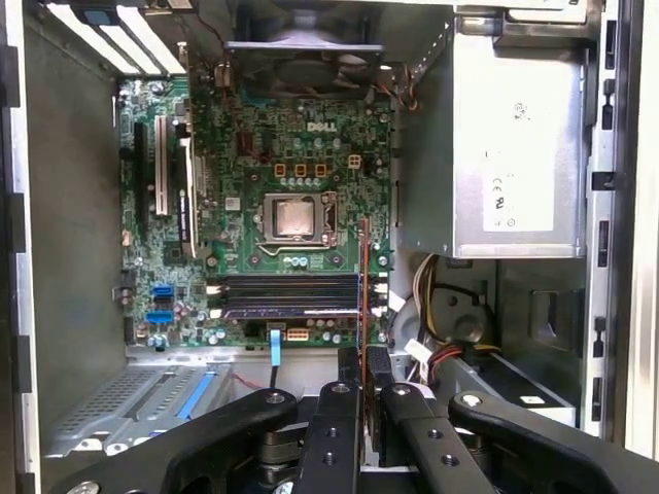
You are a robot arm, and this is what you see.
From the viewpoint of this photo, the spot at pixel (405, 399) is 113 mm away.
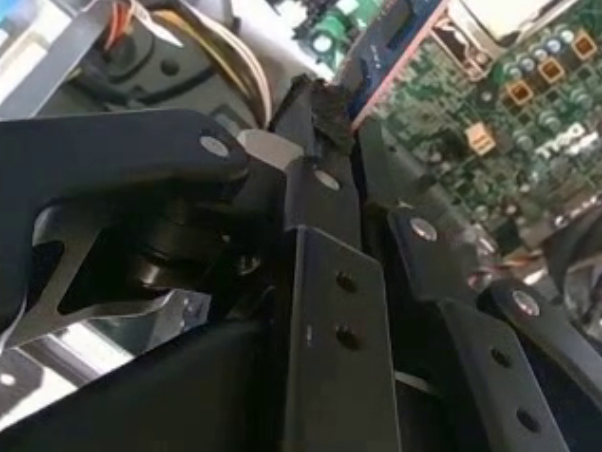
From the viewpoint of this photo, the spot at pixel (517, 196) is 410 mm away.
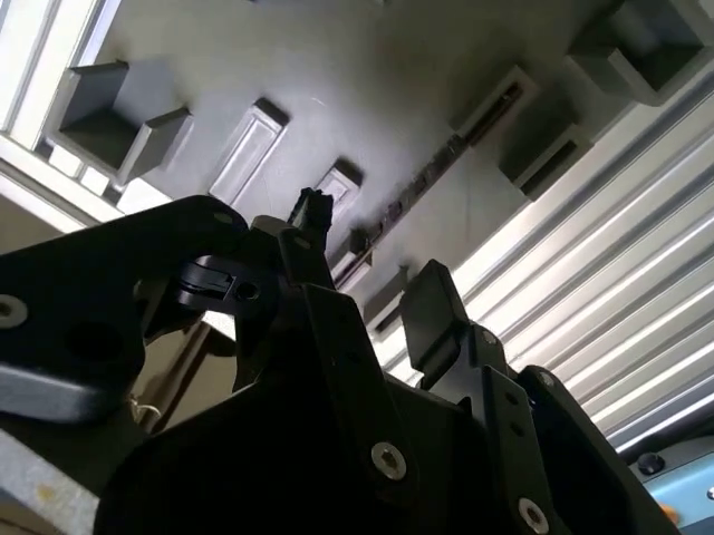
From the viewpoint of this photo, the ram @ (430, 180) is 208 mm away.
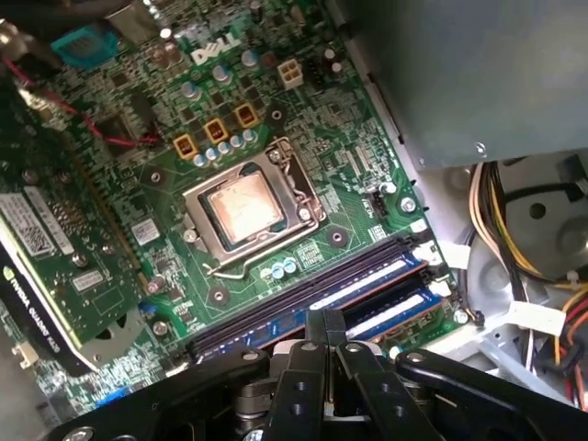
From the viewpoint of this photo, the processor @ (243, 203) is 198 mm away.
